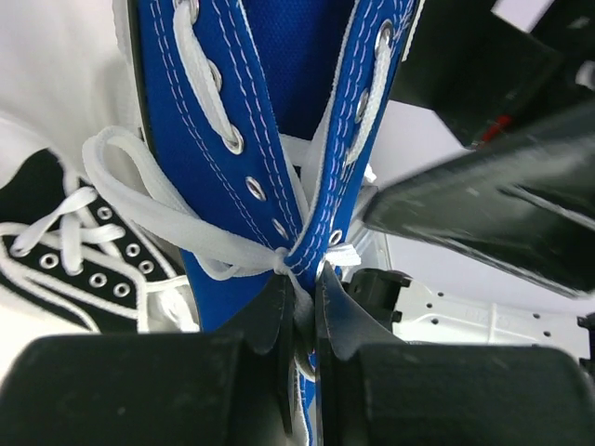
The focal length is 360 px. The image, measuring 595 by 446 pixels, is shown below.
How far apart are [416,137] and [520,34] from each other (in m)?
0.53

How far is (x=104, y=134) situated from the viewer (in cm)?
16.6

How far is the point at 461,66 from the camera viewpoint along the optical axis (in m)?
0.17

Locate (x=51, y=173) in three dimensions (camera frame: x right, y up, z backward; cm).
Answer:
(-15.4, 3.1, -22.1)

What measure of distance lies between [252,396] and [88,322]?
9.61 inches

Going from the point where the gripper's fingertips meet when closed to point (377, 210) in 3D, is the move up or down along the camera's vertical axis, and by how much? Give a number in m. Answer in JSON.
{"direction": "up", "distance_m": 0.023}

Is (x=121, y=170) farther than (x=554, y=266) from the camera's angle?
Yes

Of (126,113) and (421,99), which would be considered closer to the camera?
(421,99)

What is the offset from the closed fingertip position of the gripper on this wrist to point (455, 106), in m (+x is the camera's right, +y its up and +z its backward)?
(0.073, 0.076, -0.025)

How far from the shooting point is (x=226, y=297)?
0.533 feet

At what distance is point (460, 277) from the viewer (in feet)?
2.45

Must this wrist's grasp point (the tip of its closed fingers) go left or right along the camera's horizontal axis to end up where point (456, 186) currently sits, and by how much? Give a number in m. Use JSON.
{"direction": "right", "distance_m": 0.039}

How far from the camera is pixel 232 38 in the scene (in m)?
0.10

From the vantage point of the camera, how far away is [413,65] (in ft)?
0.55

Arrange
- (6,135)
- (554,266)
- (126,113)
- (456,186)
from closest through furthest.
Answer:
1. (456,186)
2. (554,266)
3. (6,135)
4. (126,113)

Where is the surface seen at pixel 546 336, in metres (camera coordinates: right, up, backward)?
(0.254, -0.118, -0.373)

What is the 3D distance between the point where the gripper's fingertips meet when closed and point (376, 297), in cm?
31.9

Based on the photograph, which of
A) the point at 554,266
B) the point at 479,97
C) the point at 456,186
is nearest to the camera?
the point at 456,186

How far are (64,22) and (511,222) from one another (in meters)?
0.32

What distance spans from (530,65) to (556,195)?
0.237ft

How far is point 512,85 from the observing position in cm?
14.8

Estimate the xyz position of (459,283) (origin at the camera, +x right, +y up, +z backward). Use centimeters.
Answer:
(32.6, -12.5, -74.9)

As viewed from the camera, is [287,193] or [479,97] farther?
[479,97]

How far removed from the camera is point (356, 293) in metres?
0.46

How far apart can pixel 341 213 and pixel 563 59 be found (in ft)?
0.35

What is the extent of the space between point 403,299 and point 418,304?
0.02 m

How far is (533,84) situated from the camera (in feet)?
0.48
